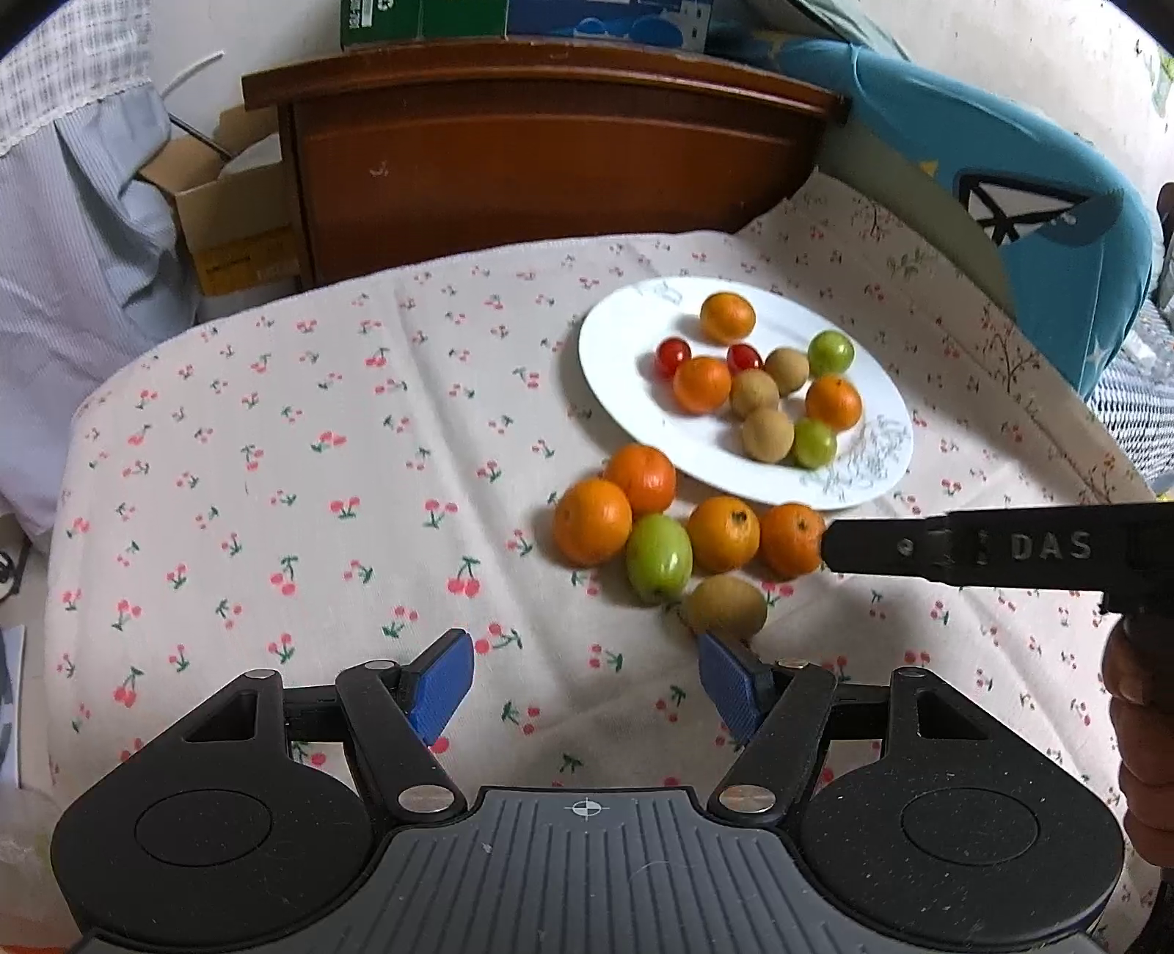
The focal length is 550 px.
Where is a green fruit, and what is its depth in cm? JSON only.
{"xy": [660, 558], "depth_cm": 20.2}
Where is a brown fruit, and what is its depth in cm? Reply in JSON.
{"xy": [726, 606], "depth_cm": 19.3}
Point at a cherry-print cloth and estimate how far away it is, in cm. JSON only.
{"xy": [294, 455], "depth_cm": 23.9}
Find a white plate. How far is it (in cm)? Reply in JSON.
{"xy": [625, 410], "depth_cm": 26.1}
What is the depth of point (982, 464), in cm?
29.5
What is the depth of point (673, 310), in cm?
33.7
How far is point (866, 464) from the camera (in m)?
0.265
